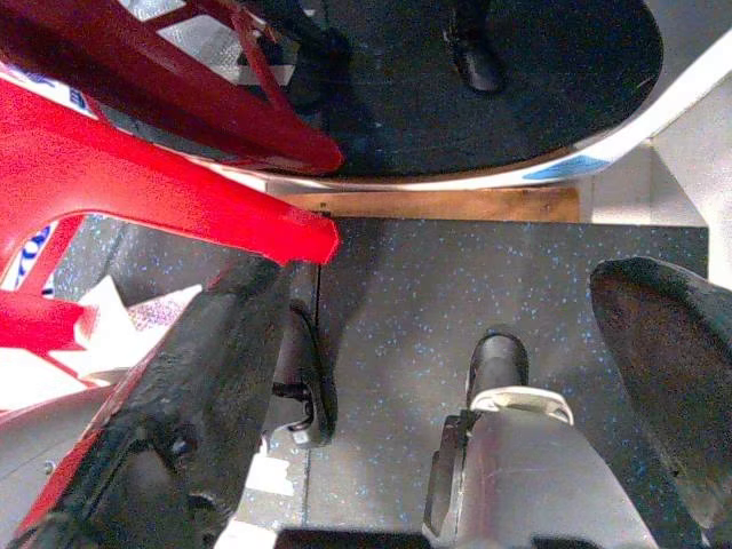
the spot at pixel 670,216 depth estimate: 685 millimeters
distance from the speckled dark floor at 459,276 to the spot at pixel 609,517: 483 millimeters
nearer the camera, the spot at pixel 609,517 or the spot at pixel 617,149: the spot at pixel 609,517
further back: the spot at pixel 625,175 or the speckled dark floor at 459,276: the spot at pixel 625,175
the spot at pixel 470,54 distance from lens: 578 millimeters
closer to camera (the spot at pixel 509,372 vs the spot at pixel 110,335): the spot at pixel 509,372
